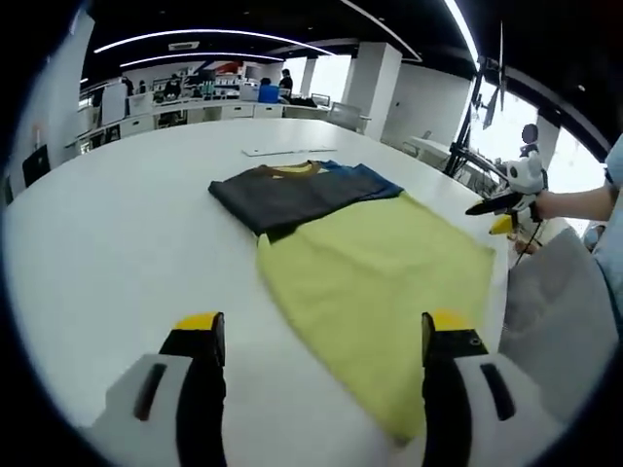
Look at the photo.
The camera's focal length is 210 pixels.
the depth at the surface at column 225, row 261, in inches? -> about 7.4 in
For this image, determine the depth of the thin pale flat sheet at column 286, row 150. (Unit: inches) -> about 20.0 in
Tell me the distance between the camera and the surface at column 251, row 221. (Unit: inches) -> about 9.1 in
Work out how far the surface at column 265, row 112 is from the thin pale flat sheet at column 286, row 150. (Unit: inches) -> about 80.6 in
